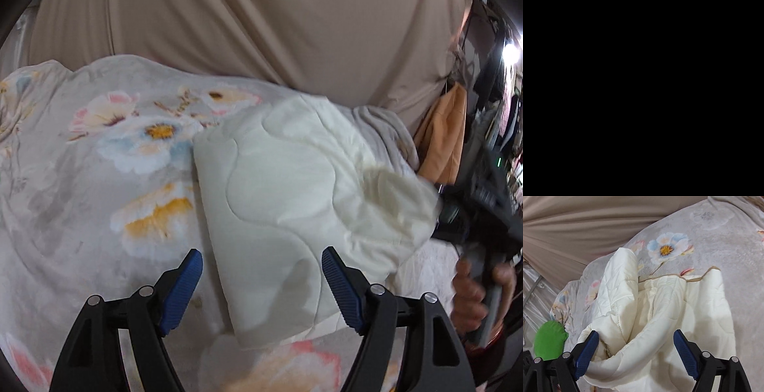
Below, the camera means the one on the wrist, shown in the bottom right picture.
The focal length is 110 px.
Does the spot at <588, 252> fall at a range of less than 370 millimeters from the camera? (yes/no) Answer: No.
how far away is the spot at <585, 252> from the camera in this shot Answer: 667 millimeters.
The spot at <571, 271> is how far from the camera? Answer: 792 millimeters.
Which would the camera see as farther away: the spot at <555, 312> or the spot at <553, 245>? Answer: The spot at <555, 312>.
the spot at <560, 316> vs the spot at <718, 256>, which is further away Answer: The spot at <560, 316>.
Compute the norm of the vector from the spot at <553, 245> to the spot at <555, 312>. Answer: 517 millimeters.
